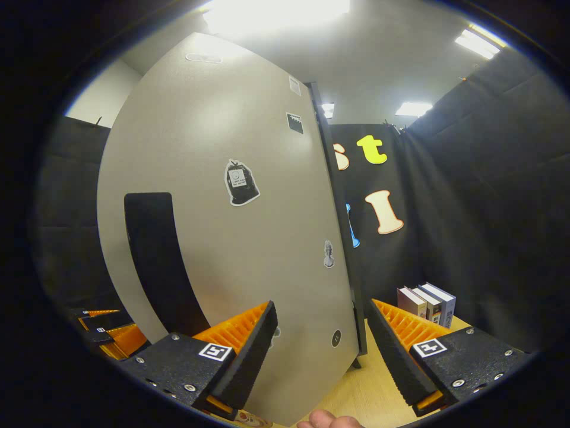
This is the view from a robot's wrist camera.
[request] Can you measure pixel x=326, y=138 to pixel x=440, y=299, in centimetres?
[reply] About 55.6 centimetres
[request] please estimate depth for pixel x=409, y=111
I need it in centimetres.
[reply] About 234.3 centimetres
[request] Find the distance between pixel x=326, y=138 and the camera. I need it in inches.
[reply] About 14.3 inches
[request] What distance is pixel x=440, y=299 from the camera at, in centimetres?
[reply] About 33.3 centimetres
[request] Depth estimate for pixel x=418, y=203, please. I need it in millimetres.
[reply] About 957 millimetres
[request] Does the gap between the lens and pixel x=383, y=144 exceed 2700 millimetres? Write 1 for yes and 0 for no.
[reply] 0
